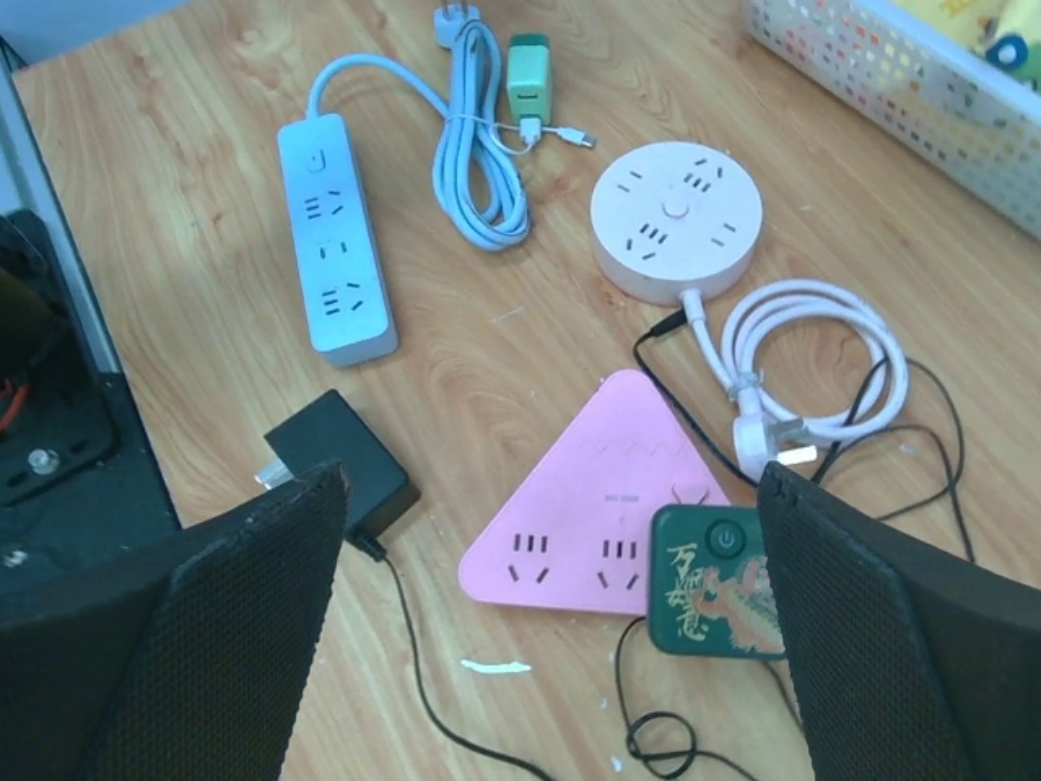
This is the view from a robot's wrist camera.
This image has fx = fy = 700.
Input: Rotate the picture 270 degrees clockwise. Does the pink triangular power strip located at column 553, row 557 end up below or above the black adapter?
A. below B. above
Output: B
Input: To keep a tool well away from the black adapter, on which side of the pink triangular power strip located at column 553, row 557 should it wait, right or left in the image?
A. right B. left
Output: A
Input: On which side should I place a label so it sits over the white power strip located at column 353, row 334, left or right?
A. left B. right
Output: A
Input: Reading the image line by line, starting at the top like a page of text, which of the black adapter or the pink triangular power strip located at column 553, row 557 comes earlier?
A. the pink triangular power strip B. the black adapter
Output: B
